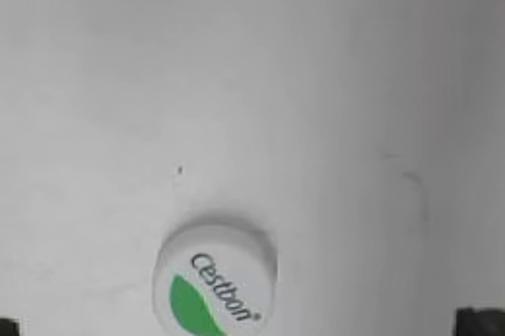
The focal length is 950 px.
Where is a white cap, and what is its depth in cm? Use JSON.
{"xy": [214, 284], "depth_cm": 22.9}
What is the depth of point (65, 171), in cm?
23.6
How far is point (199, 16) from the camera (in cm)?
22.4
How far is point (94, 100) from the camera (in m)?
0.230
